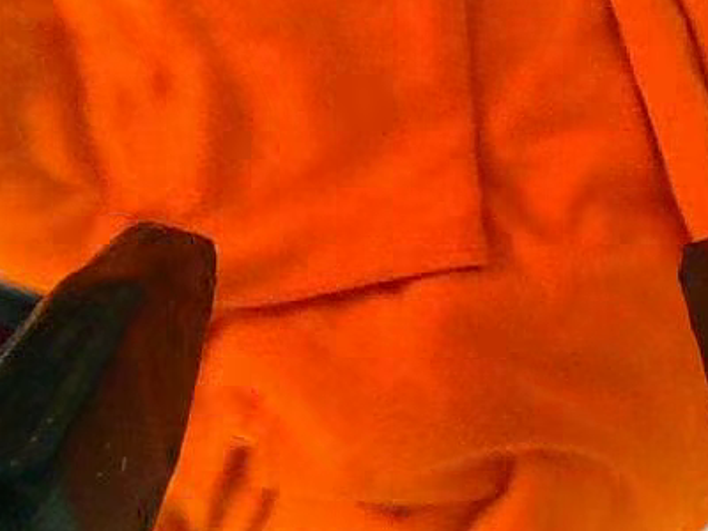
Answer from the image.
- How far is point (480,123) from where the picture was taken? Measure in cm. Just the number.
= 14.4
- Is point (108,441) nearer to the camera than point (533,418), or the other way round?
= point (108,441)
- Based on this photo, what's the distance between point (137,464) and point (533,418)? Measure in cm. Just the number.
= 8.5
- Point (62,323) and point (108,441): distance? Measure in cm. Just the number.
= 1.2
